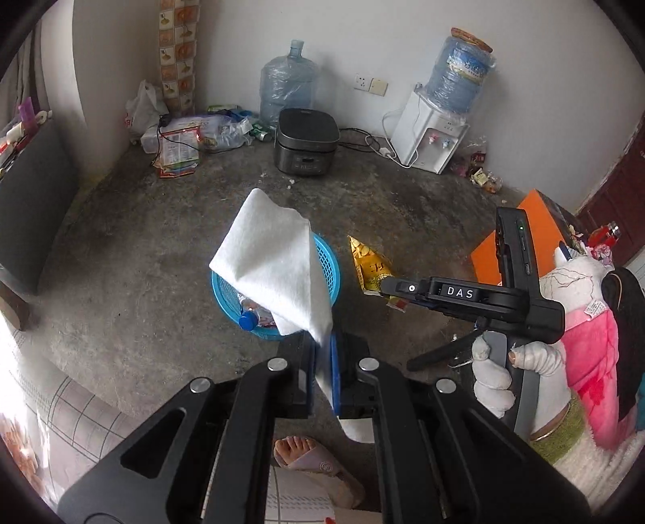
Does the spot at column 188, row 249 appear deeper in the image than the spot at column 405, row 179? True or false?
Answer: false
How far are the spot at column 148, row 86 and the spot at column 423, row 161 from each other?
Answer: About 149.6 cm.
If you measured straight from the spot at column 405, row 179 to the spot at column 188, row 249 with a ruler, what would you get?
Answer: Estimated: 100.3 cm.
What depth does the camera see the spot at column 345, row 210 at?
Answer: Roughly 91.9 cm from the viewpoint.
